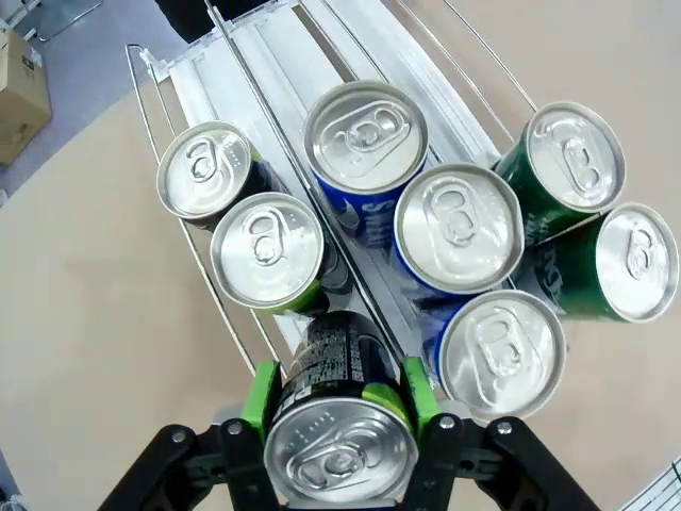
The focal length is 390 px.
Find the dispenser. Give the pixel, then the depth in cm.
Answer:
[278,59], 31.0 cm

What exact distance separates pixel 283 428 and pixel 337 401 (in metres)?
0.019

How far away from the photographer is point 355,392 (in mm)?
109

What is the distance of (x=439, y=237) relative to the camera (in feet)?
0.467

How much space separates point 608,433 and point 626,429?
0.021m

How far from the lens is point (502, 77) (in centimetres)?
29.2

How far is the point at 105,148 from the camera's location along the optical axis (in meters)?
0.326

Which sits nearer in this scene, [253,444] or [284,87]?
[253,444]

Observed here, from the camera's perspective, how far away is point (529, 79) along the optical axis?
289mm

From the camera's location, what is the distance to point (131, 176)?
1.040 feet

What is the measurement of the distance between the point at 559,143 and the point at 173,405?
1.071 feet

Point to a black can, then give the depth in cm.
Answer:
(339,459), 10.5 cm

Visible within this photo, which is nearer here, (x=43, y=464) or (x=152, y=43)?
(x=43, y=464)

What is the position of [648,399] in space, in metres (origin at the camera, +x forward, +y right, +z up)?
(0.245, 0.272, -0.125)

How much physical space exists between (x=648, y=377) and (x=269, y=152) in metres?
0.382

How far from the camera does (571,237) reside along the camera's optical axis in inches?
6.22

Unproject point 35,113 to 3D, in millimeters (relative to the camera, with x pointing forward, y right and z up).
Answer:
(1299, -1451, 689)

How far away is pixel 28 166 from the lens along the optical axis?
1387 mm
